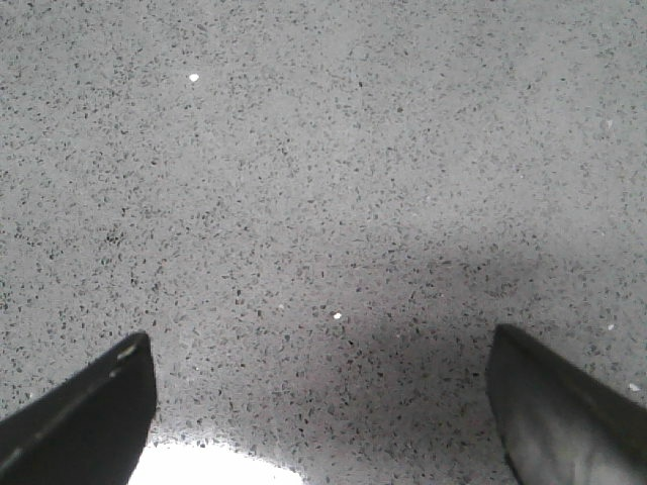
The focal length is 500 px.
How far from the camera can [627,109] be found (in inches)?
11.00

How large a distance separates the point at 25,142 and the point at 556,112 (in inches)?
11.60

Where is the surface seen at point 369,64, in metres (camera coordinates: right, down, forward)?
(0.029, -0.097, 0.289)

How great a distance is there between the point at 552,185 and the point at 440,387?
123 millimetres

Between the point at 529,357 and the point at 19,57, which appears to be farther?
the point at 19,57

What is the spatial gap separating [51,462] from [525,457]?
86mm

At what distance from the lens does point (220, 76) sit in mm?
288

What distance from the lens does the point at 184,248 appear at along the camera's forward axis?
25.9cm

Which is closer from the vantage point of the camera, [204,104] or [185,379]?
[185,379]

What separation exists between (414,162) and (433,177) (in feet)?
0.04

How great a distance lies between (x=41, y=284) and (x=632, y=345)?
0.29 m

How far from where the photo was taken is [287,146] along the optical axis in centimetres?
27.5

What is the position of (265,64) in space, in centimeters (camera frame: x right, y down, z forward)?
(-3.2, -9.7, 29.0)

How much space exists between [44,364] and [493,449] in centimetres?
21.7

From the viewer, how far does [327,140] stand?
276 millimetres

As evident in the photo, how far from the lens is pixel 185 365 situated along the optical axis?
0.796 feet

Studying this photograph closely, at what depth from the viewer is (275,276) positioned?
25.4 cm

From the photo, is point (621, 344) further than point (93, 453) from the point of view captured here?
Yes

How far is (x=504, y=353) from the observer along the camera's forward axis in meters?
0.11

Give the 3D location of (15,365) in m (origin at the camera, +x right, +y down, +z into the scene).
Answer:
(-0.148, 0.065, 0.244)

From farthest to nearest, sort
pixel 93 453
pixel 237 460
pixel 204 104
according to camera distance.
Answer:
pixel 204 104 → pixel 237 460 → pixel 93 453

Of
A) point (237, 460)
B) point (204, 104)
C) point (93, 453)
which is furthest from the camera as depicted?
point (204, 104)

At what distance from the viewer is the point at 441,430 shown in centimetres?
23.4
